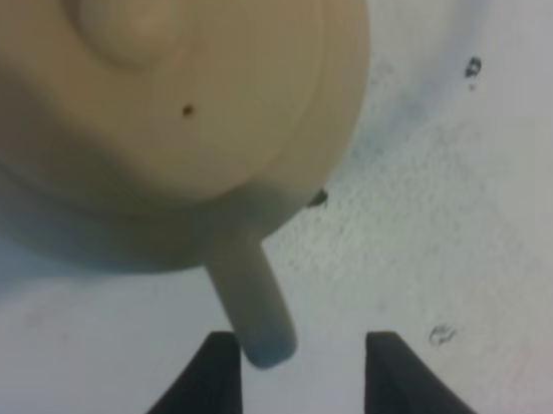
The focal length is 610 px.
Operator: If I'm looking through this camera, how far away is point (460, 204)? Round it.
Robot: 19 centimetres
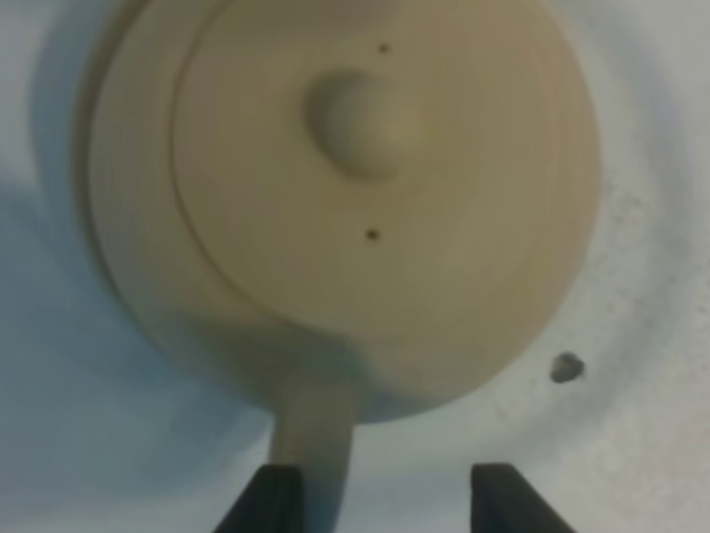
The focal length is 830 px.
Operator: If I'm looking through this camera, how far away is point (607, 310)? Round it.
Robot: 20 centimetres
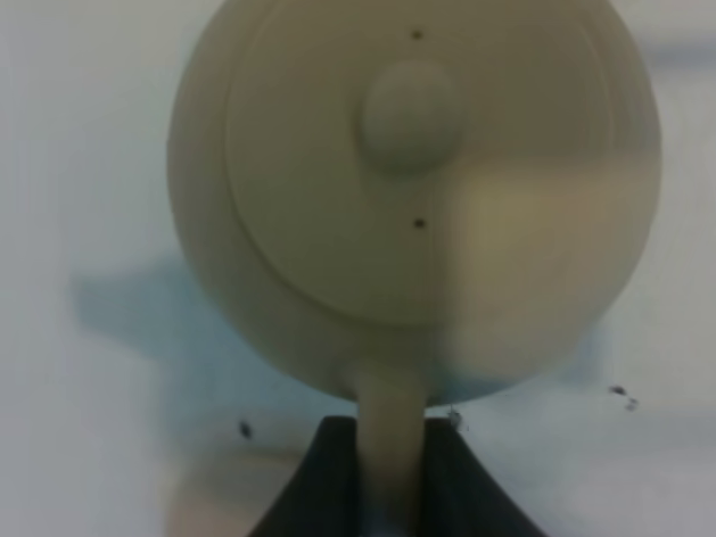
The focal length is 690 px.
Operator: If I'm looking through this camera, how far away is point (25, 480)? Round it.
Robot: 33 centimetres
